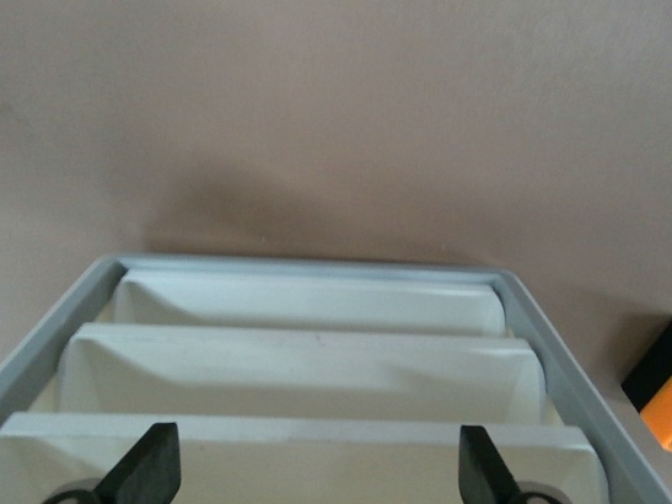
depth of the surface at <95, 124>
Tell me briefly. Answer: The depth is 303 millimetres.
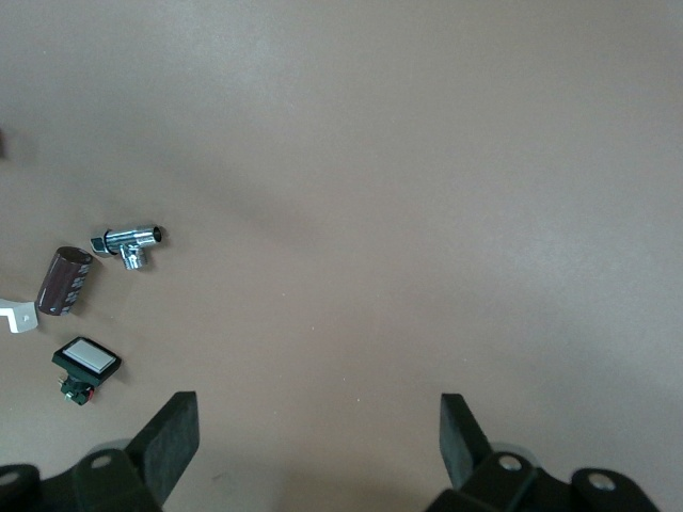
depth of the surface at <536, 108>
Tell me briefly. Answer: The depth is 338 millimetres.
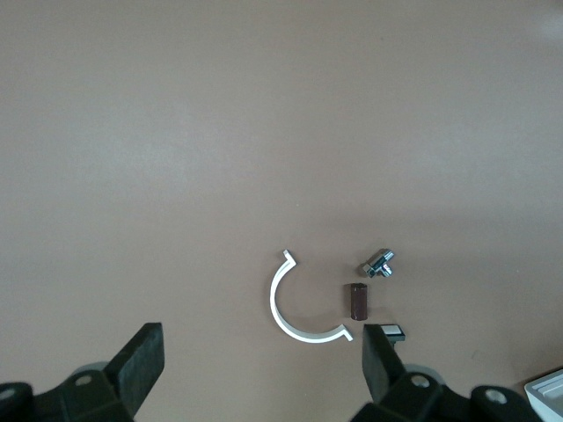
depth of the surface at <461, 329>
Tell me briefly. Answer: The depth is 634 millimetres.
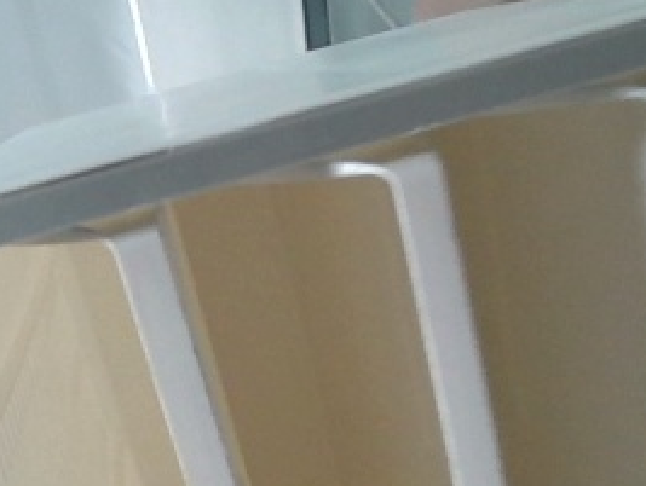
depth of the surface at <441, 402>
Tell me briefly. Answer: The depth is 238 millimetres.
